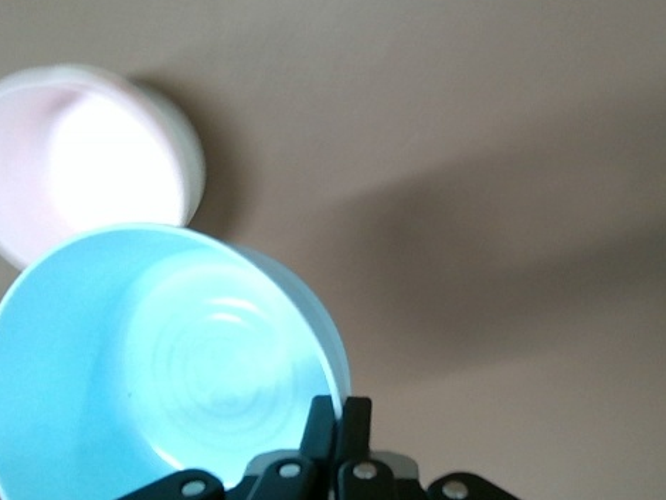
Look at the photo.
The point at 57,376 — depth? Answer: Approximately 19.2cm
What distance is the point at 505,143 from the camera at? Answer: Approximately 29.0cm
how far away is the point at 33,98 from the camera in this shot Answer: Approximately 29.9cm
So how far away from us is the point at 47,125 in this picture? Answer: Approximately 32.0cm
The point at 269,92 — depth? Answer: Approximately 31.4cm
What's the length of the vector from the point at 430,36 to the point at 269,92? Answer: Approximately 9.5cm
